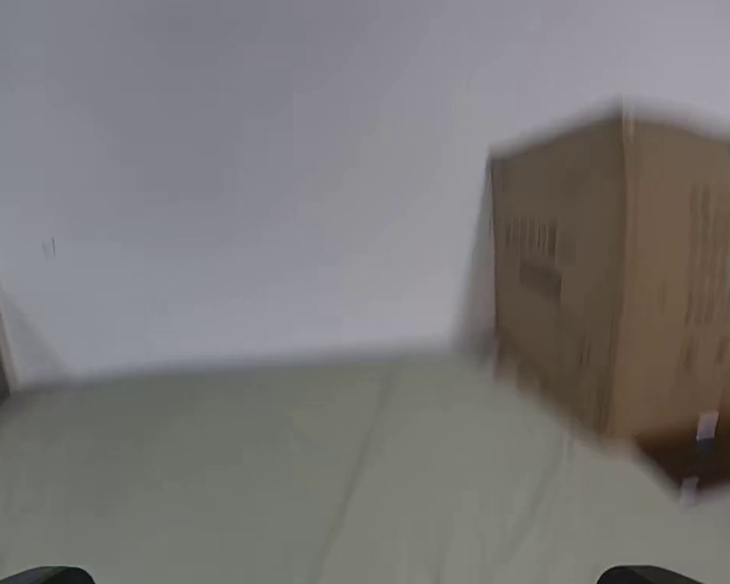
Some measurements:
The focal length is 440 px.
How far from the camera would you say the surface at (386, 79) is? 1.072 m.
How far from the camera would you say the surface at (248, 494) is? 0.580 m.
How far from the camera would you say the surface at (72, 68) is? 1.017 m.
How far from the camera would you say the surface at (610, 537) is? 0.427 m.
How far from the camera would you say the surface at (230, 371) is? 1.166 m.
